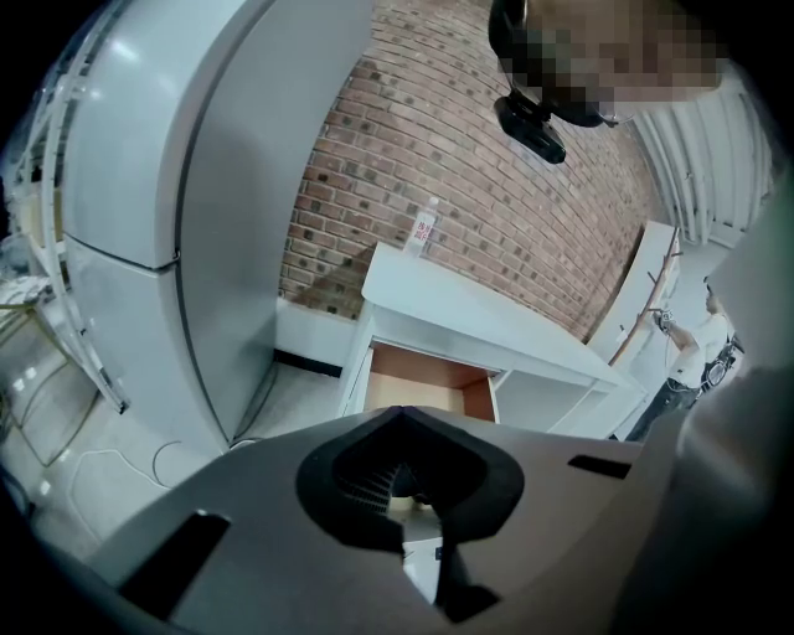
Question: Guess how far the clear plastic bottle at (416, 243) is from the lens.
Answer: approximately 63.6 cm

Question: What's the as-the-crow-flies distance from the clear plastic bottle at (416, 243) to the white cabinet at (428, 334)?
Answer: approximately 44.7 cm

